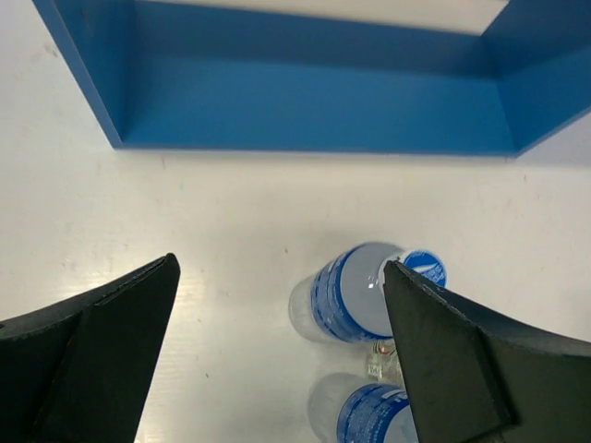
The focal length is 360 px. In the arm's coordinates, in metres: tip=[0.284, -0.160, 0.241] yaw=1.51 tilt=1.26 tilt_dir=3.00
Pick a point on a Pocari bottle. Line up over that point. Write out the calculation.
Pocari bottle: pixel (339, 304)
Spot straight below the gripper: (236, 320)
Offset right in the image ≈ 0.049 m
Offset up in the image ≈ -0.004 m
Image right, in the arm's axes = (cos(yaw), sin(yaw)) = (cos(1.51), sin(1.51)) = (0.061, 0.998)
Image up, in the arm's axes = (-sin(yaw), cos(yaw)) = (-0.998, 0.061)
Move = offset right · image right + offset up · image up = 0.049 · (0.061, 0.998) + (-0.004) · (-0.998, 0.061) = (0.007, 0.049) m
New position = tip + move = (0.284, -0.160) + (0.007, 0.049) = (0.291, -0.111) m
Distance to move = √(0.007² + 0.049²) = 0.049 m
Lined up before moving (within 0.02 m)? 0.049 ≥ 0.02, so no
